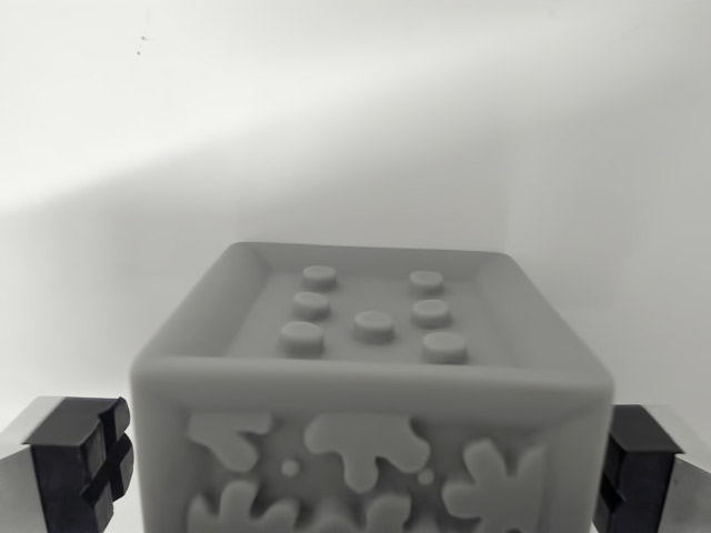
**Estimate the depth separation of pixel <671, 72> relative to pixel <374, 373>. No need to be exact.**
around 0.04 m

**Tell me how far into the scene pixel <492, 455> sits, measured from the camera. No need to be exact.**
around 0.07 m

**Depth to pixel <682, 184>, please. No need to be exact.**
around 0.11 m

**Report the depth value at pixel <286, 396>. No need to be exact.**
around 0.07 m

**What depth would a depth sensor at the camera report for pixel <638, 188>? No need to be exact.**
around 0.11 m

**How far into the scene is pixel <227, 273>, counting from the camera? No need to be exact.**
around 0.09 m

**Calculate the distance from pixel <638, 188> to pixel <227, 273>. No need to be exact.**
around 0.08 m

